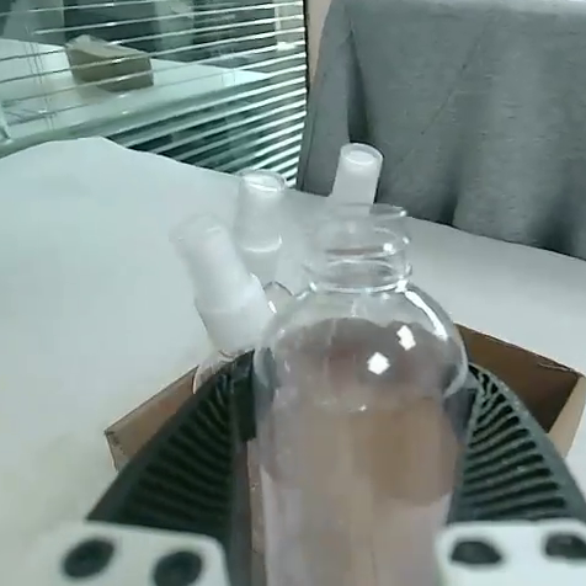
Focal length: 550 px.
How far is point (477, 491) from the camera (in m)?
0.09
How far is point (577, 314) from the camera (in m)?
0.43
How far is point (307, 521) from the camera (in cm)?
12.6
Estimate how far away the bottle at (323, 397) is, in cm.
11.8
